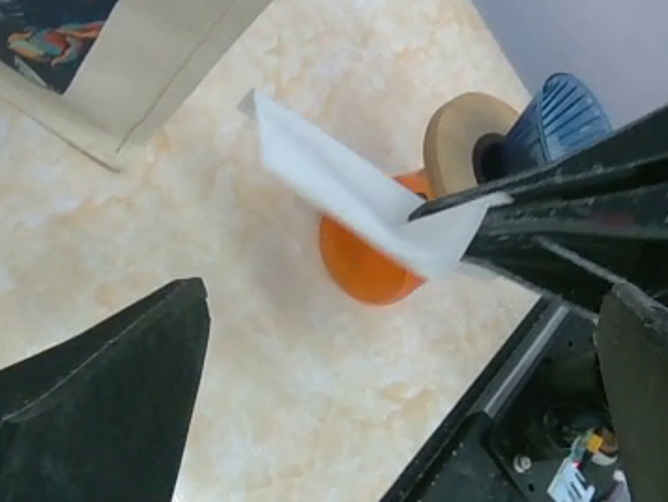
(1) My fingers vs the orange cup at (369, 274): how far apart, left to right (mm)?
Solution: Close to 19 millimetres to the left.
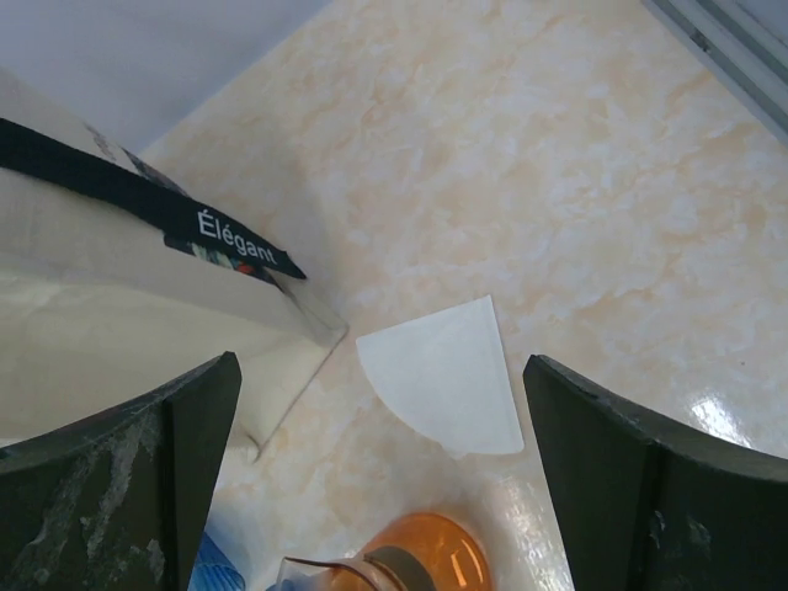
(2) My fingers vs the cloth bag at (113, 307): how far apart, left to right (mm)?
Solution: Close to 161 millimetres to the left.
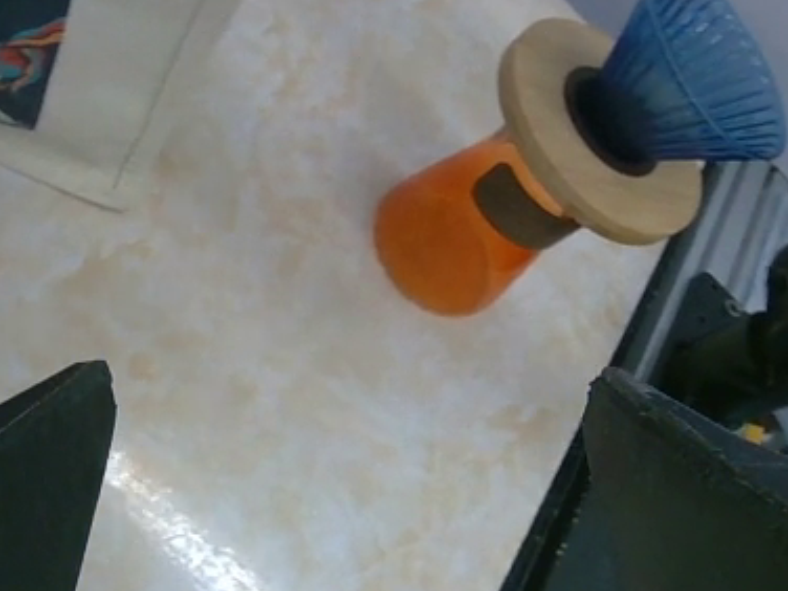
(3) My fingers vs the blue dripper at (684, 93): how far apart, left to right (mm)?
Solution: Close to 134 millimetres to the right.
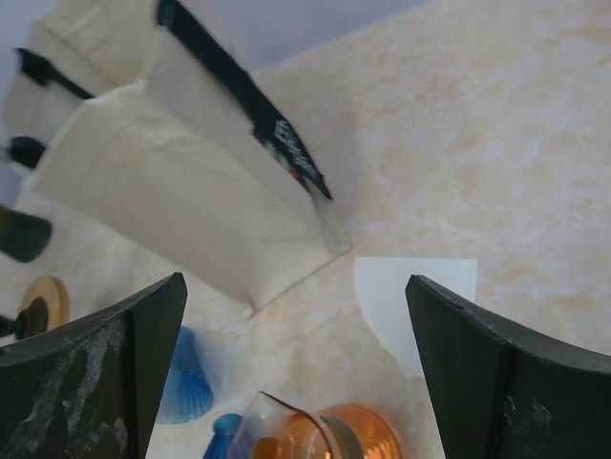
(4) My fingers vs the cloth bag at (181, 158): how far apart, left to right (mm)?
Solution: Close to 91 millimetres to the left.
